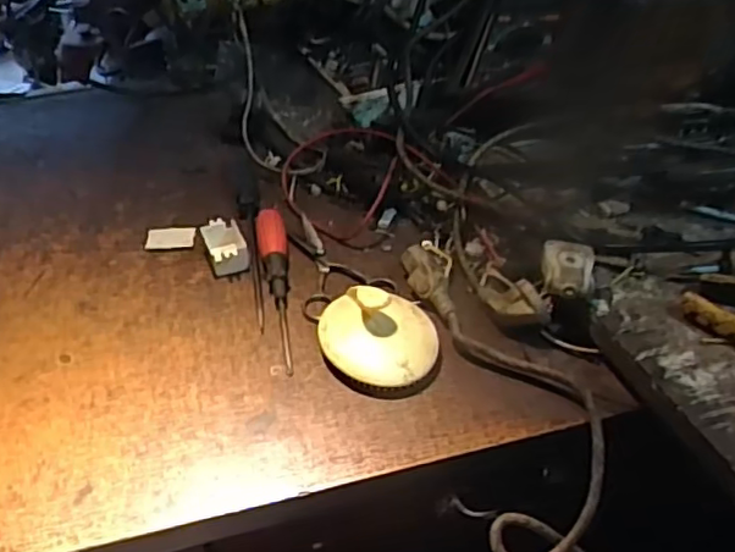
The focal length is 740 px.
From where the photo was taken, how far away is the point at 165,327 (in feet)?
1.767

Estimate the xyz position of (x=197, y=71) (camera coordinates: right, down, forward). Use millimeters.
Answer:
(-201, -242, 869)

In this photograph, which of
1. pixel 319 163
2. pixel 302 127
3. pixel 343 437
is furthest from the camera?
pixel 302 127

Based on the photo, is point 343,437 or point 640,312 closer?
point 343,437

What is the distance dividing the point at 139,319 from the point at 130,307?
0.70 inches

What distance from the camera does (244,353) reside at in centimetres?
51.7

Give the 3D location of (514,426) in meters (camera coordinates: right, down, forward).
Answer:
(0.092, 0.095, 0.461)

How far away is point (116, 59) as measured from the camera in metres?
2.474

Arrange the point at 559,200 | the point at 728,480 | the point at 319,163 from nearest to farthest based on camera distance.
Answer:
1. the point at 728,480
2. the point at 559,200
3. the point at 319,163

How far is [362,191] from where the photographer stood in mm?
673

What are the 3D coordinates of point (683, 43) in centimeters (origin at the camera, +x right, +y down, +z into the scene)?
(34.7, -25.5, 80.8)

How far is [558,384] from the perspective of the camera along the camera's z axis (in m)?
0.486

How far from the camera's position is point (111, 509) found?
0.415 meters

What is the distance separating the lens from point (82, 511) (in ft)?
1.362

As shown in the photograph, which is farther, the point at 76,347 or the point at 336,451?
the point at 76,347

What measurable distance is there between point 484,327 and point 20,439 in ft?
1.043

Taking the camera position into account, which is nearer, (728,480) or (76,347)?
(728,480)

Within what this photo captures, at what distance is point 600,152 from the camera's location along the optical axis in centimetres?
69.3

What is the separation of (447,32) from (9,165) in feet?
1.546

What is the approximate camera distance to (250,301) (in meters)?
0.560

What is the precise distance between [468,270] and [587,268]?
102 millimetres

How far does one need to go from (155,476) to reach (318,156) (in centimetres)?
38.3

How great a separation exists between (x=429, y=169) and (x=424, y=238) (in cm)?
9.6
